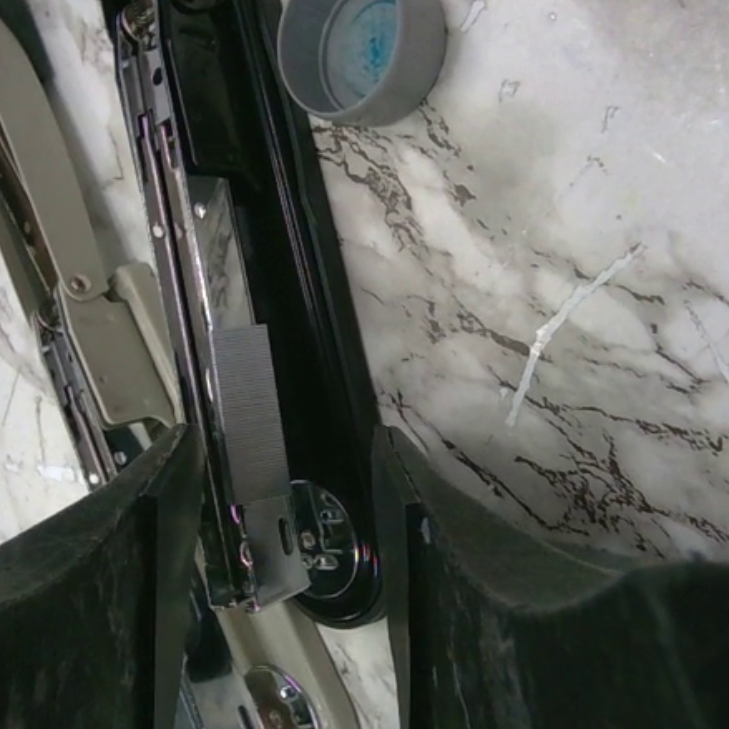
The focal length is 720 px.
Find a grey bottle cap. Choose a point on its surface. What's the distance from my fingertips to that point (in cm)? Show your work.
Where the fingertips would meet: at (291, 439), depth ≈ 14.9 cm
Grey bottle cap: at (362, 12), depth ≈ 15.3 cm
Forward = object depth - fingertip depth = 15.3 - 14.9 = 0.4 cm
Right of the fingertips ≈ 1.5 cm
Down from the fingertips ≈ -9.0 cm
Total distance = √(forward² + right² + down²) = √(0.4² + 1.5² + (-9.0)²) = 9.1 cm
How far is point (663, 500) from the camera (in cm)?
12.9
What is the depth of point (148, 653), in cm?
9.8
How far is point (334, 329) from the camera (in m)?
0.164
